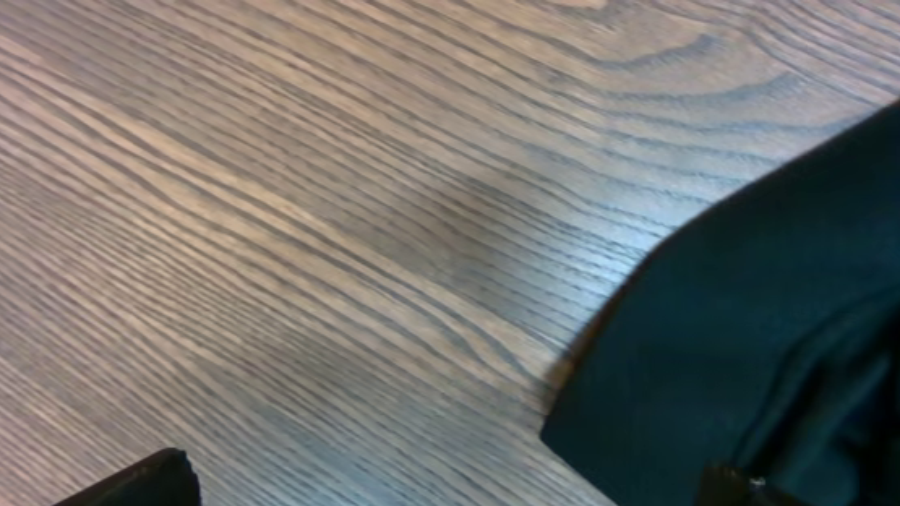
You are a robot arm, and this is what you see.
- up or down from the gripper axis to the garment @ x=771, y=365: down
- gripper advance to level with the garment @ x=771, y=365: 7.2 centimetres
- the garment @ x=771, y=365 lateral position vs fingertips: right 10.6 centimetres
